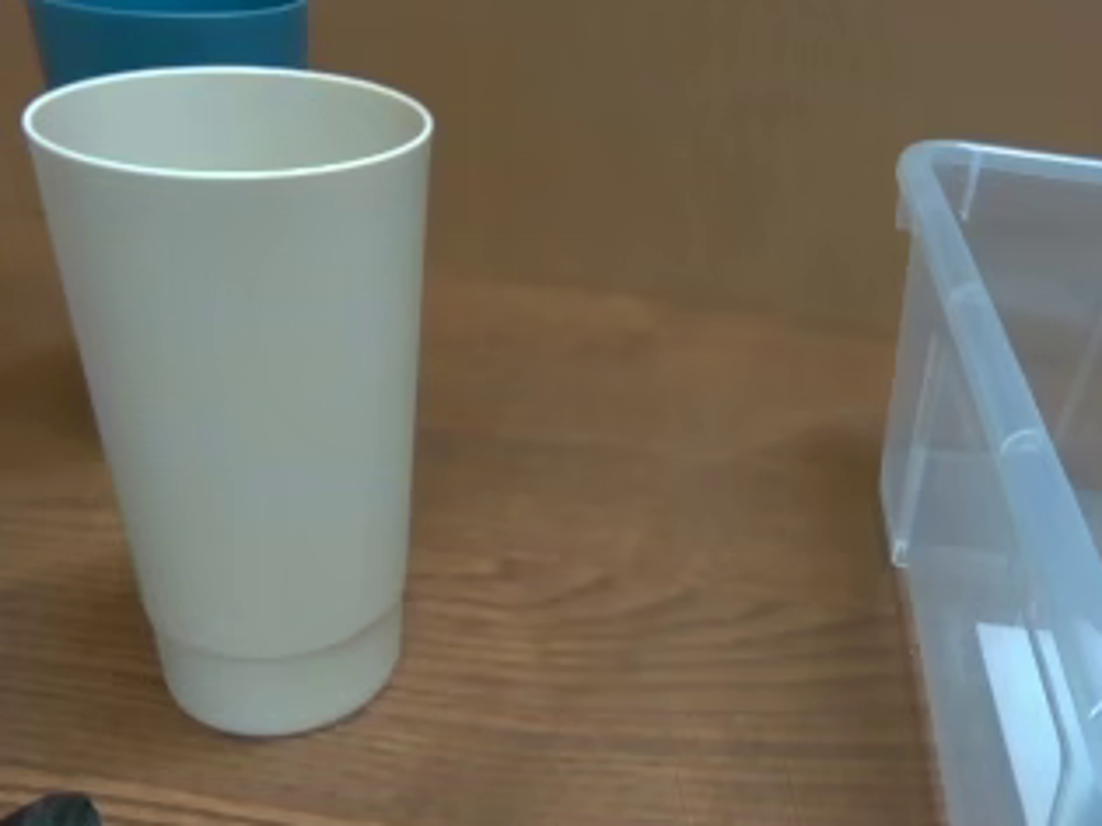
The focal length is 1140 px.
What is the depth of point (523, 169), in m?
0.591
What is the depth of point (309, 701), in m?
0.319
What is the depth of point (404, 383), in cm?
28.9
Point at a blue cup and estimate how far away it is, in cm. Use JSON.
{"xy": [208, 22], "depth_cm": 34.9}
